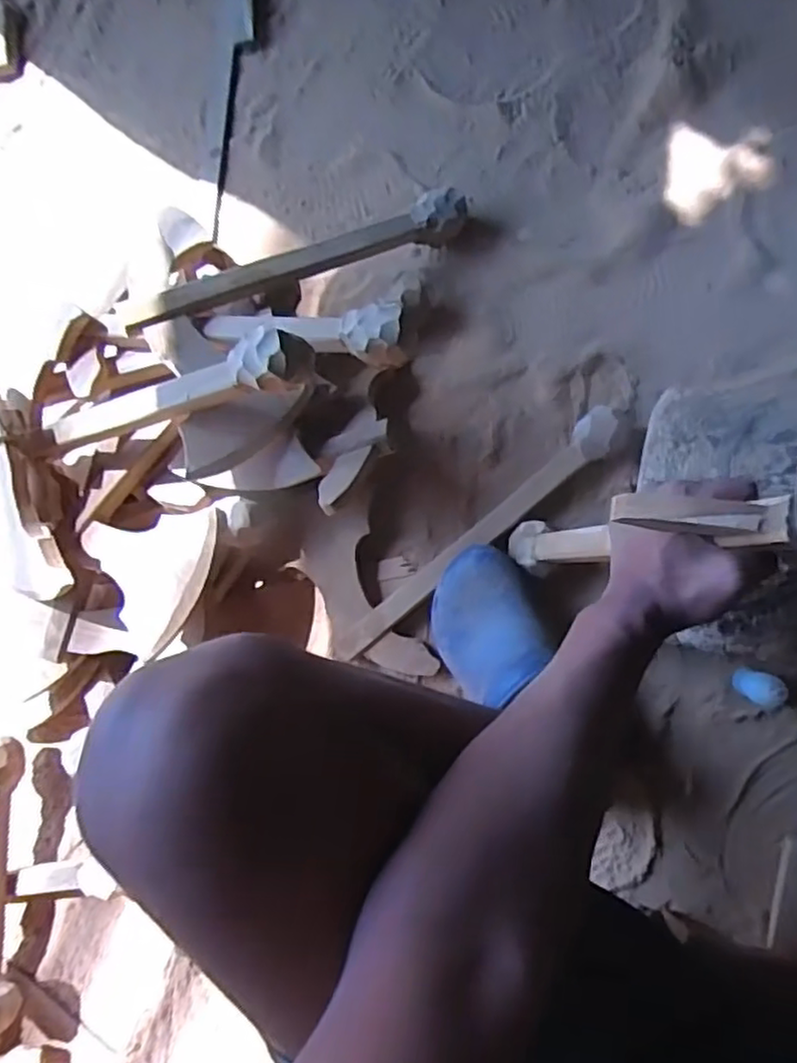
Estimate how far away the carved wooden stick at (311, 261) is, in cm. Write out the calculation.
Opposite edges: (127, 331), (468, 205)
True size ≈ 37.4 cm
Size in pixels = √((468 - 127)² + (331 - 205)²) = 364 px
Focal length ≈ 690 px
Depth = focal length × true size / size in pixels = 690 × 37.4 / 364 = 70.9 cm
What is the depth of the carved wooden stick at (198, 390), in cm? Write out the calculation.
Opposite edges: (52, 425), (313, 350)
True size ≈ 25.3 cm
Size in pixels = √((313 - 52)² + (425 - 350)²) = 272 px
Depth = focal length × true size / size in pixels = 690 × 25.3 / 272 = 64.2 cm
